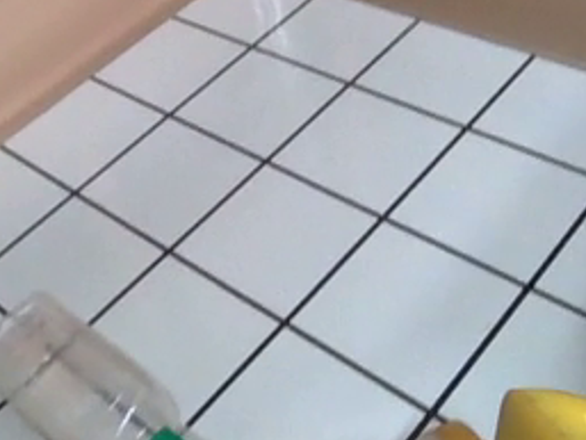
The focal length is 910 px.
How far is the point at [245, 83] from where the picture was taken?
Its depth is about 713 mm.

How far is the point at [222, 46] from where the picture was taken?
Its depth is about 752 mm.

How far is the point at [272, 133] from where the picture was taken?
Its depth is about 667 mm.

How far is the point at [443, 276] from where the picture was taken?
Its depth is about 559 mm.

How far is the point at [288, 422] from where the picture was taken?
Its depth is about 504 mm.

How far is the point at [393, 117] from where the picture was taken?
Its depth is about 661 mm.

